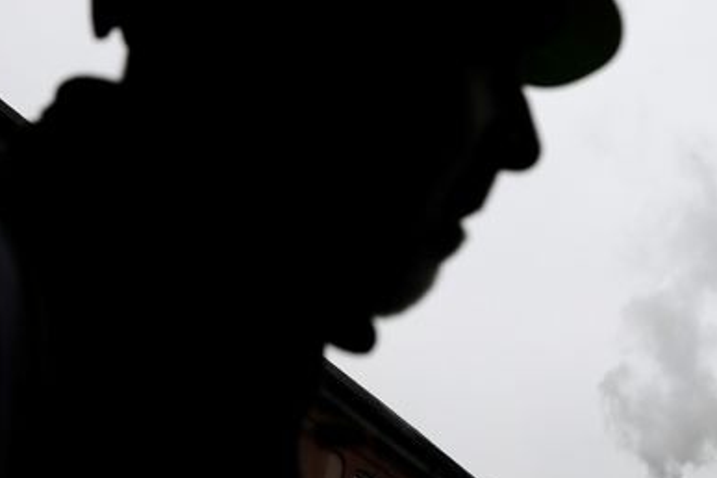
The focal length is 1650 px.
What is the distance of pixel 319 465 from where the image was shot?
2796 centimetres

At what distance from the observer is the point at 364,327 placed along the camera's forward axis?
4.62ft

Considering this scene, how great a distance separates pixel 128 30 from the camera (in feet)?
4.72

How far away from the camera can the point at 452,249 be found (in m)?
1.46

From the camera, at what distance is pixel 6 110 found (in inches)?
836
